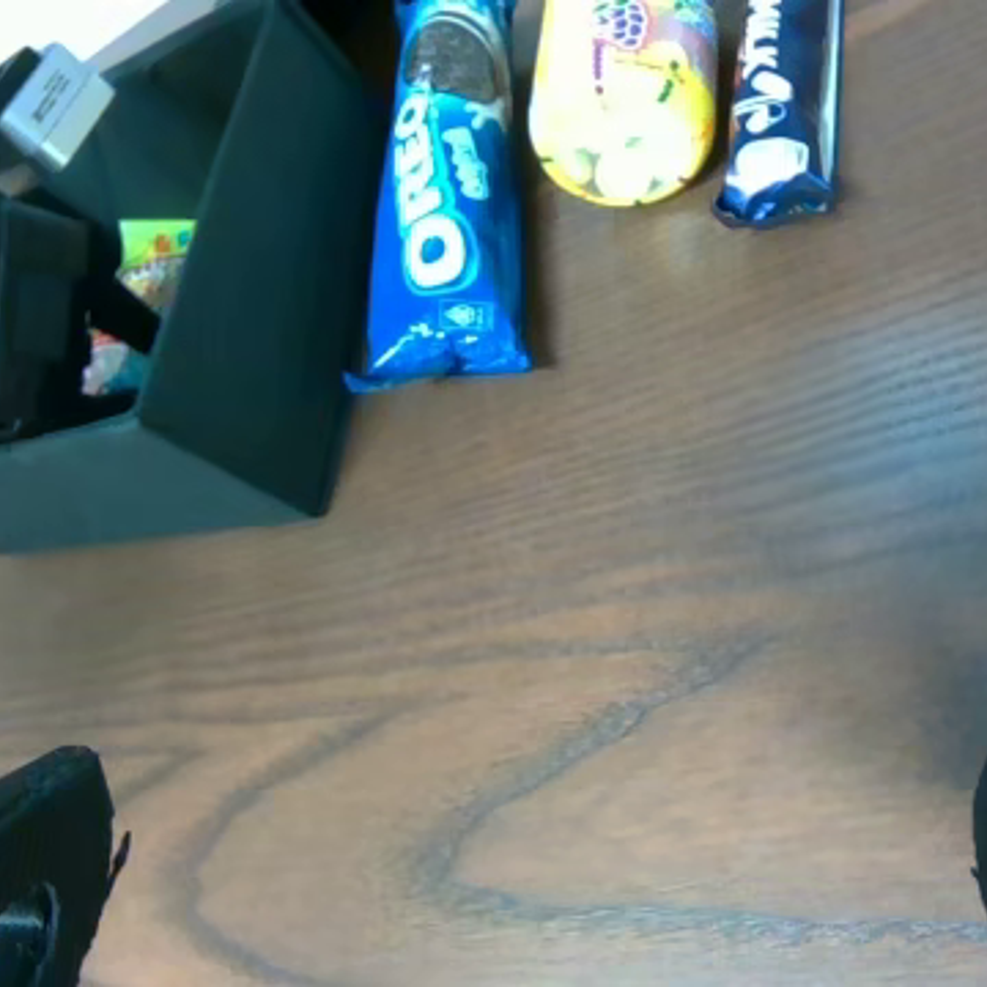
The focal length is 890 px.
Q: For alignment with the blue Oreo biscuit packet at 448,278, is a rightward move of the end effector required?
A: No.
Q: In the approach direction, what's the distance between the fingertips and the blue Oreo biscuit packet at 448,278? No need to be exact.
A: 21cm.
